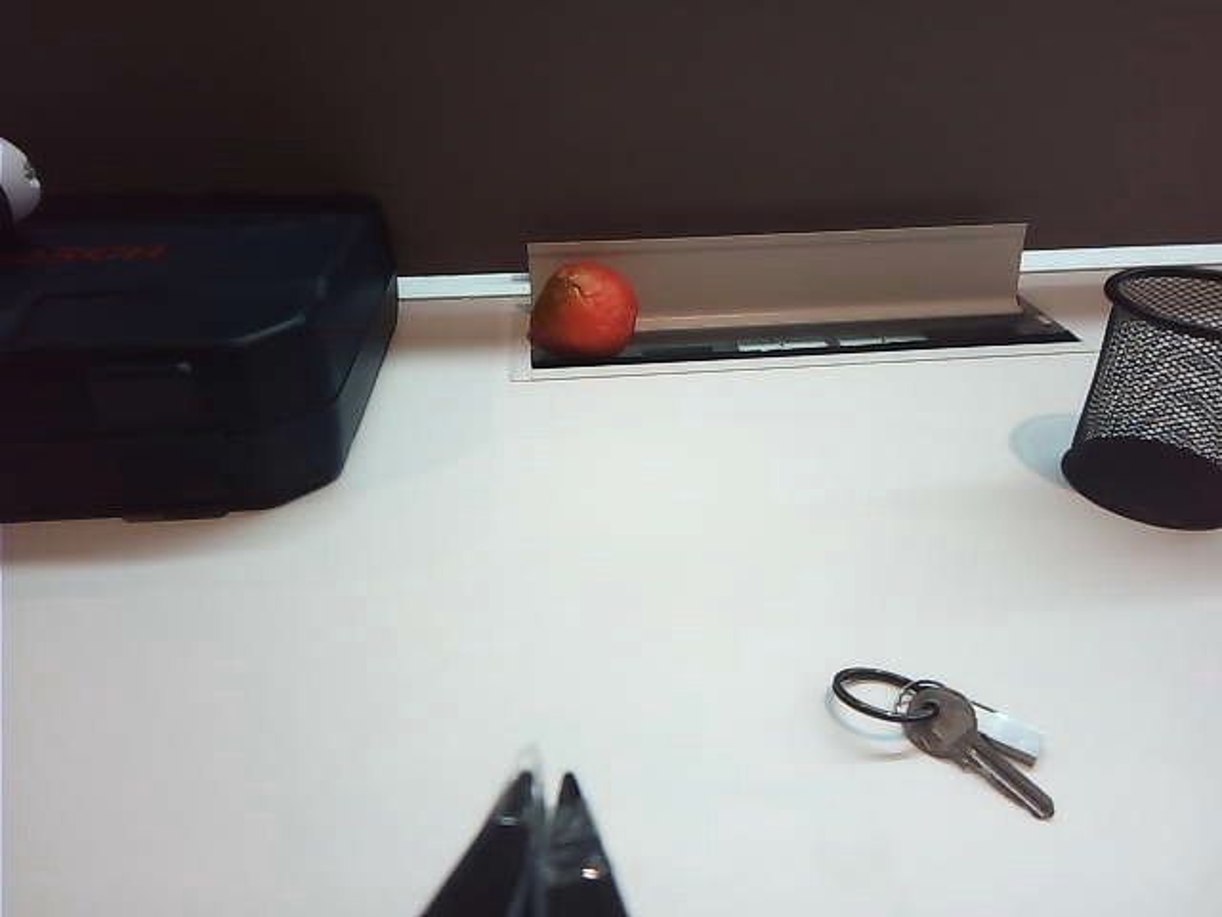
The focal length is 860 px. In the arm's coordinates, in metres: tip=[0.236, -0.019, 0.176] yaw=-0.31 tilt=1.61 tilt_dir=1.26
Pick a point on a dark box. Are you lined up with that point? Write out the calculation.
Dark box: pixel (182, 354)
Spot straight below the gripper: below the picture
Error right in the picture ≈ -0.192 m
Error up in the picture ≈ 0.292 m
Picture right, in the arm's axes = (cos(yaw), sin(yaw)) = (cos(-0.31), sin(-0.31)) = (0.952, -0.305)
Picture up, in the arm's axes = (-sin(yaw), cos(yaw)) = (0.305, 0.952)
Move = error right * picture right + error up * picture up = -0.192 * (0.952, -0.305) + 0.292 * (0.305, 0.952) = (-0.094, 0.337) m
New position = tip + move = (0.236, -0.019) + (-0.094, 0.337) = (0.142, 0.318) m
Length of the move = sqrt((-0.094)^2 + 0.337^2) = 0.350 m
Lined up (within 0.02 m)? 0.350 >= 0.02, so no
